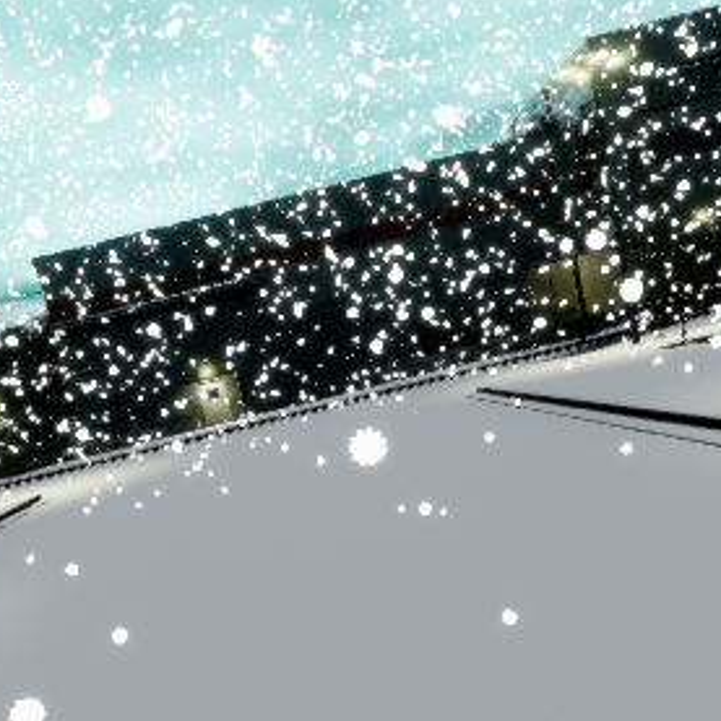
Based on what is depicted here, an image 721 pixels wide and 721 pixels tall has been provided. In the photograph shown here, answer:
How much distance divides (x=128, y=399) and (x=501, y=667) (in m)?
43.3

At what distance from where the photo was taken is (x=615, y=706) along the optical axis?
4.81m

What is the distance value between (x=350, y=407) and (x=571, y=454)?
24886 millimetres

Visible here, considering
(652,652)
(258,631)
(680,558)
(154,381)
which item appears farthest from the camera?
(154,381)

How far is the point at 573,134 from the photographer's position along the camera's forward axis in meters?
48.5

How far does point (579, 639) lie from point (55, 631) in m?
6.72

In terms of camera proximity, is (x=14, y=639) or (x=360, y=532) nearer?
(x=14, y=639)

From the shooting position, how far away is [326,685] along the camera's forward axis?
6.12m

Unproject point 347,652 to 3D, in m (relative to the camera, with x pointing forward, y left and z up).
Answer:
(6.78, 0.11, -2.50)

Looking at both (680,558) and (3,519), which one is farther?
(3,519)

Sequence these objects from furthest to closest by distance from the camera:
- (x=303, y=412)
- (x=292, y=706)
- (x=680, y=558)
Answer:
1. (x=303, y=412)
2. (x=680, y=558)
3. (x=292, y=706)

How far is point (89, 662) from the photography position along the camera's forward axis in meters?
8.14

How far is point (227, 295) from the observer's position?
45889 millimetres

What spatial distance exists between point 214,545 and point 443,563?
17.3 feet

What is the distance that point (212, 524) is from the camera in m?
15.0

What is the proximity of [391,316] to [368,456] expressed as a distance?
147ft

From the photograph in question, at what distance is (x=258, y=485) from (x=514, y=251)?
107 feet

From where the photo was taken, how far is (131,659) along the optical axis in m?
7.91

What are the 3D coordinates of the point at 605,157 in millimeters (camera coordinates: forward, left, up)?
(31651, -8590, 6809)

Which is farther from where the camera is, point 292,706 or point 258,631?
point 258,631

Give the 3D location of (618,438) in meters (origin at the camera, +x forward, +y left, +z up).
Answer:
(14.15, -4.32, -1.40)

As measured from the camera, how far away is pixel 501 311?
48470mm

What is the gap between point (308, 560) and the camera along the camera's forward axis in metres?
10.4
